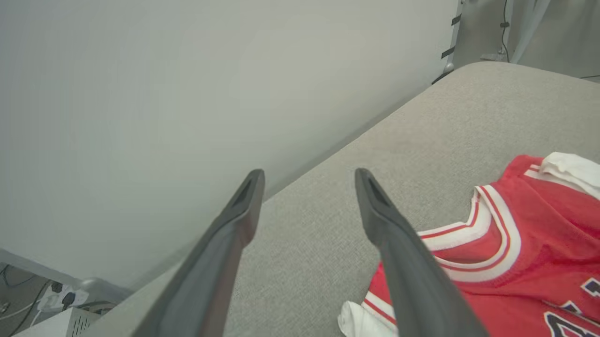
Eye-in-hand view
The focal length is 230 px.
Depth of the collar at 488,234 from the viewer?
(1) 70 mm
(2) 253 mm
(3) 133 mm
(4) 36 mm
(2) 253 mm

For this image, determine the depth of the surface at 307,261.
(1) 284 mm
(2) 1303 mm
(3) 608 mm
(1) 284 mm

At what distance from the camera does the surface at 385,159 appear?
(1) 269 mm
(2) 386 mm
(2) 386 mm

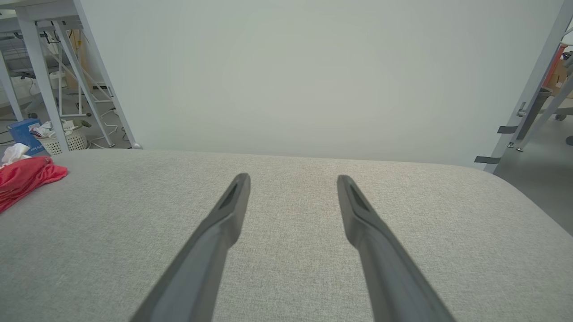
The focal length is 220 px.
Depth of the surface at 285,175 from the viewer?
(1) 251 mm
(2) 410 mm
(2) 410 mm

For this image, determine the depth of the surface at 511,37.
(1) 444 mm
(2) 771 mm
(1) 444 mm

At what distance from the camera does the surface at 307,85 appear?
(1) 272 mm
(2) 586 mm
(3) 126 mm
(2) 586 mm

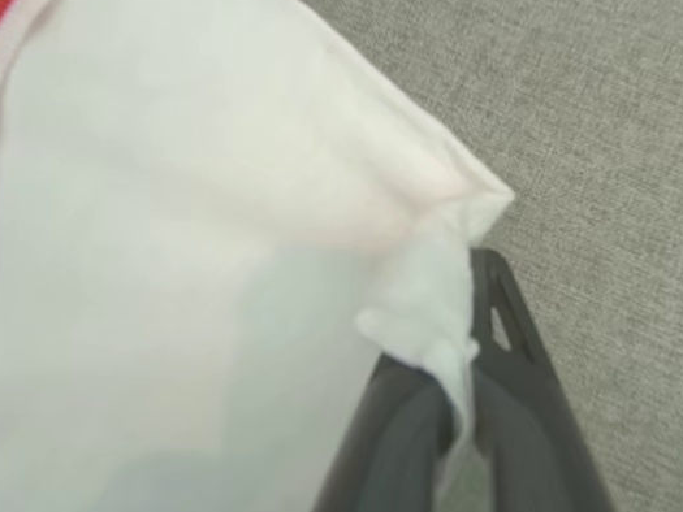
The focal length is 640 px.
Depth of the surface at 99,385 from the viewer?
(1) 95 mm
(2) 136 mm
(2) 136 mm

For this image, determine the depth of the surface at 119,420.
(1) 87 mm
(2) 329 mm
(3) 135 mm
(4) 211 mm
(3) 135 mm

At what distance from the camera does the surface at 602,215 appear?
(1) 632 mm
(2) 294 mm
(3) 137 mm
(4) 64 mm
(3) 137 mm

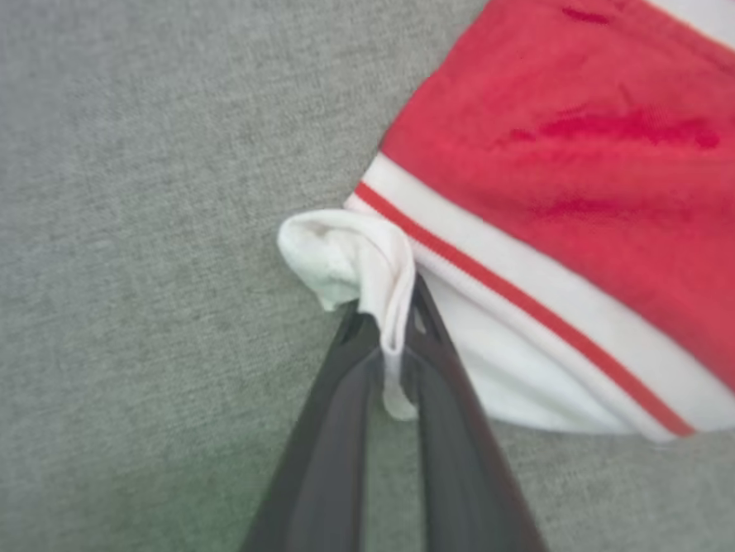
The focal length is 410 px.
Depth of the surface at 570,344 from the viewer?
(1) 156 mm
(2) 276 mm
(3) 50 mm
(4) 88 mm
(4) 88 mm

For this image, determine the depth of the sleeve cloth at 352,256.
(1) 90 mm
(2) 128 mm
(1) 90 mm

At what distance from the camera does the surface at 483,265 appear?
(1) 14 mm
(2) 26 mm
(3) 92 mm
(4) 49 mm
(3) 92 mm

